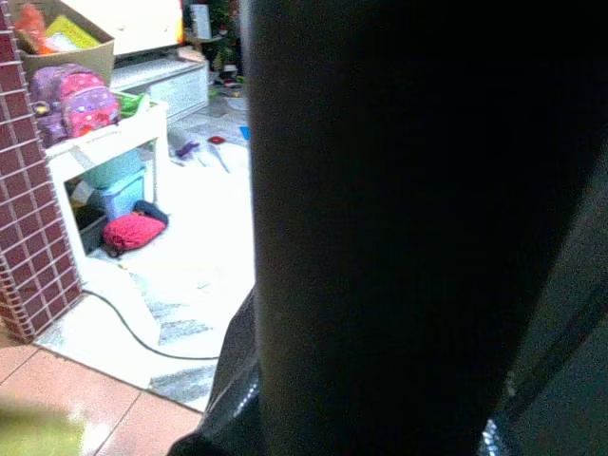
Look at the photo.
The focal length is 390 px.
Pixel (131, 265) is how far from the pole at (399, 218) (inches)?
~49.3 inches
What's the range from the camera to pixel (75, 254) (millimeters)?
~1027 millimeters
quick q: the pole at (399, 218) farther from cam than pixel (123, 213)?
Nope
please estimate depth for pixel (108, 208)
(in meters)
~1.217 meters
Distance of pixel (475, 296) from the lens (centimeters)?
~5.5 centimeters
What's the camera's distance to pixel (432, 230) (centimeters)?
~5.2 centimeters
